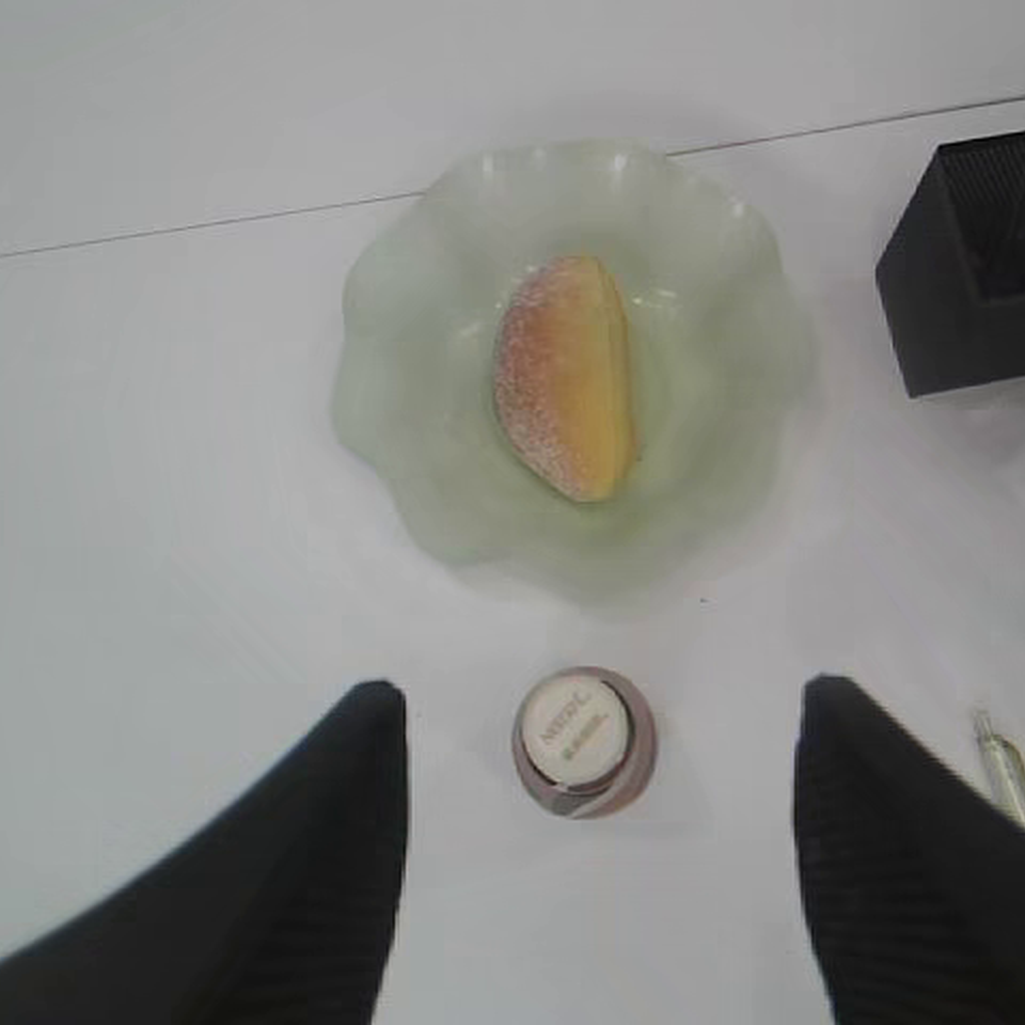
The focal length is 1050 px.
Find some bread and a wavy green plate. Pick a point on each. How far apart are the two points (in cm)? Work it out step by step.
Bread: pixel (566, 376), depth ~ 46.2 cm
Wavy green plate: pixel (413, 321), depth ~ 50.8 cm
Difference across the image ~ 8.1 cm
Depth difference = 50.8 - 46.2 = 4.6 cm
Total distance = sqrt(difference across the image**2 + depth difference**2) = sqrt(8.1**2 + 4.6**2) = 9.3 cm
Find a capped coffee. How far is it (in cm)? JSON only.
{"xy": [586, 742], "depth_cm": 31.7}
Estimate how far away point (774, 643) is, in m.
0.488
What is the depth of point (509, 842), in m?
0.467
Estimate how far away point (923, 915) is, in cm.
8.1
